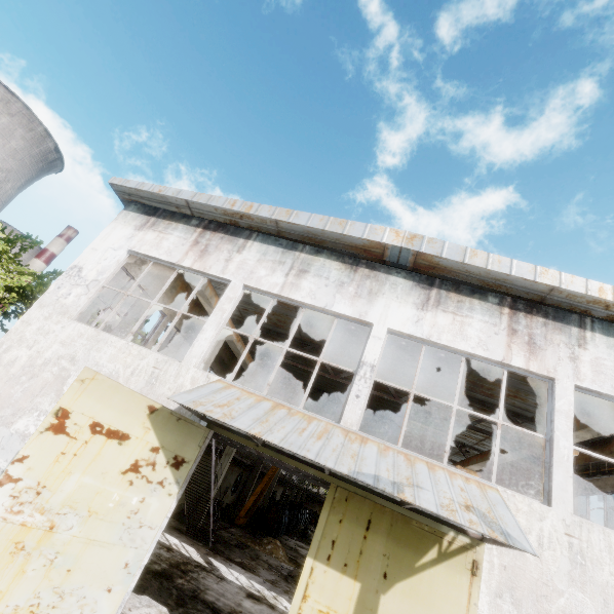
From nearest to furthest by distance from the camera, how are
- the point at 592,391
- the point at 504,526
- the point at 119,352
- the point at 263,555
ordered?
the point at 504,526 → the point at 592,391 → the point at 119,352 → the point at 263,555

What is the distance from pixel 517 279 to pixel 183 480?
881 centimetres

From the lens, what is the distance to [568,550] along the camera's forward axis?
5.61 m

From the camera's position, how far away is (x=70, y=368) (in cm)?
819

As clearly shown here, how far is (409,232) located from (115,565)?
9.48 metres

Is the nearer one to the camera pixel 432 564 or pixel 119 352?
pixel 432 564

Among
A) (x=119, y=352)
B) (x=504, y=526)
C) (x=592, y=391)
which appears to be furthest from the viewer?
(x=119, y=352)

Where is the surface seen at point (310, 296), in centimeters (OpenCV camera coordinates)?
(10, -29, 879)

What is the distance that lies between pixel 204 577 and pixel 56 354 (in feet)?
28.8

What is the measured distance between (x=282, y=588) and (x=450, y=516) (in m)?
12.8

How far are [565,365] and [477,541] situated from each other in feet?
14.0

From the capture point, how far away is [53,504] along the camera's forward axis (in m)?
5.12

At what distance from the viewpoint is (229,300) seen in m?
8.92

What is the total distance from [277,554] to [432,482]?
17.6m

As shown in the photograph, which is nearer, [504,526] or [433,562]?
[504,526]

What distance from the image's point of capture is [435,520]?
592 centimetres

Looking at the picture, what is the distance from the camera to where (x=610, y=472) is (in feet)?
37.8

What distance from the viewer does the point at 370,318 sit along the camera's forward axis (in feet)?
27.2

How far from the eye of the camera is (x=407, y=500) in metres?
4.78

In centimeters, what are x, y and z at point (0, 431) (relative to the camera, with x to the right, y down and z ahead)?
(-697, 284, 746)

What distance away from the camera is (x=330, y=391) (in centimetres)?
2163

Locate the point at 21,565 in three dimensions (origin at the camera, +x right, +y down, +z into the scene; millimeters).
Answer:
(-4213, 3806, 4801)

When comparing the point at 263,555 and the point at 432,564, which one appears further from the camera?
the point at 263,555
